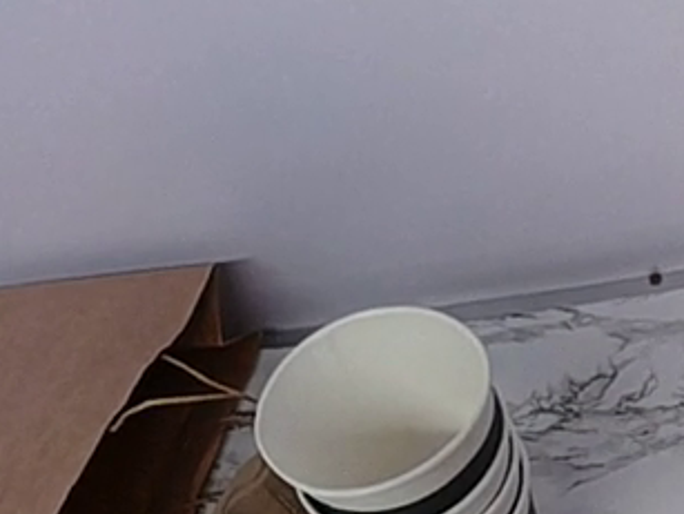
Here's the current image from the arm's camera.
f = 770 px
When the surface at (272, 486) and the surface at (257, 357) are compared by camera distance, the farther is the surface at (257, 357).
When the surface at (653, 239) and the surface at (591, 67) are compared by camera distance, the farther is the surface at (653, 239).
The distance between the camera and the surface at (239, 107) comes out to 51.1 cm.
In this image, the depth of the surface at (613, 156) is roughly 46.8 cm.
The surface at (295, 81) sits 48.8 cm from the camera.
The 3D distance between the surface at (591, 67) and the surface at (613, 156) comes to 6.5 cm.
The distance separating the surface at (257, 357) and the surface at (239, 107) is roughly 20.4 cm.
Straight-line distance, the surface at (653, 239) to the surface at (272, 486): 30.2 cm.
